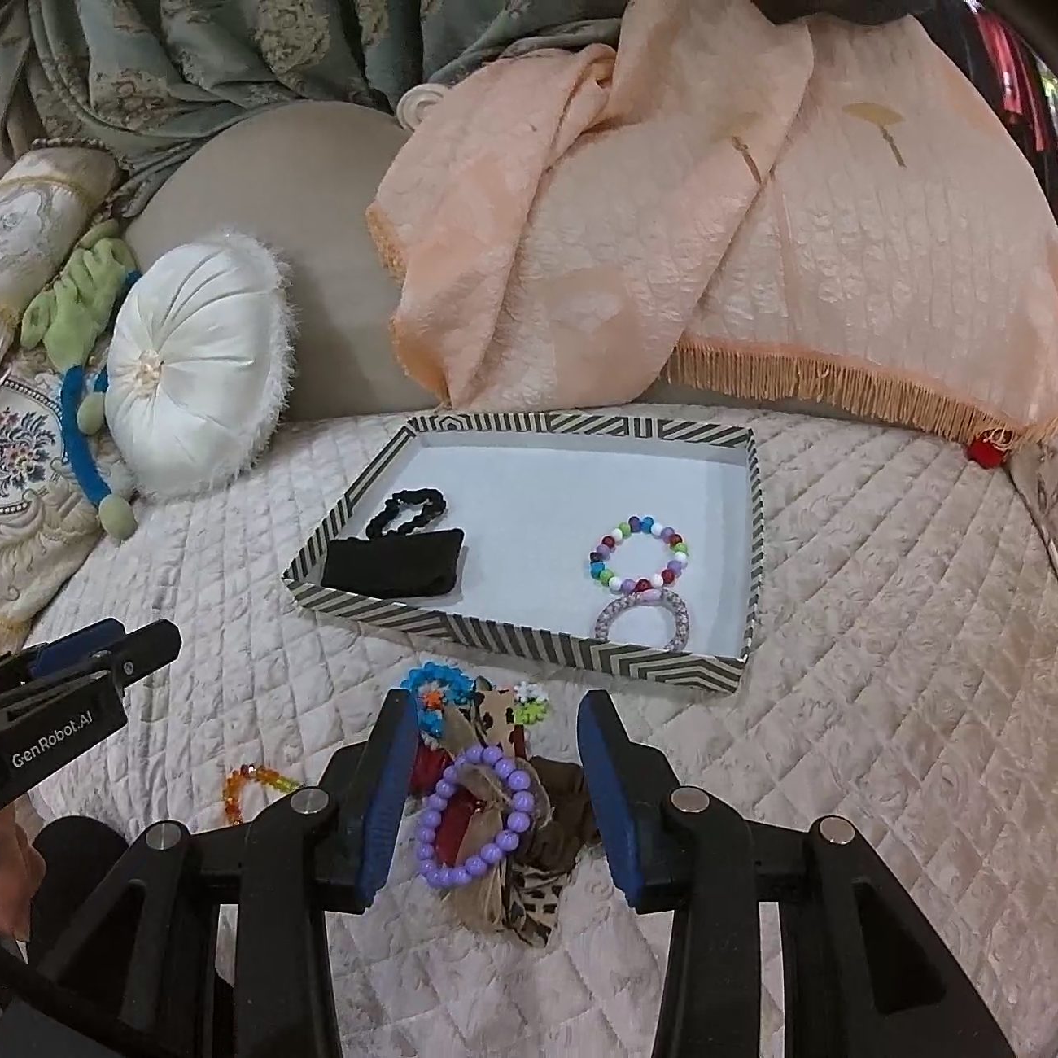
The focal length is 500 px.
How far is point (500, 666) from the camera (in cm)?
31.1
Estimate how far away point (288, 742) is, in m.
0.30
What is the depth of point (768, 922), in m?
0.16
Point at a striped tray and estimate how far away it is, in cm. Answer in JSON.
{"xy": [618, 659], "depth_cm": 26.8}
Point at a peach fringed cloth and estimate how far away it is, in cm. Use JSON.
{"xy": [736, 203], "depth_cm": 30.5}
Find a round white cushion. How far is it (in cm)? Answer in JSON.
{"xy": [198, 365], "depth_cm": 50.6}
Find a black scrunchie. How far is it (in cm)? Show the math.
Location: (433, 504)
Opposite edges: (373, 518), (446, 505)
Size in pixels = sqrt((446 - 373)^2 + (518 - 505)^2) = 74 px
Actual size: about 6.6 cm
Depth = focal length * actual size / size in pixels = 500 * 6.6 / 74 = 44.6 cm
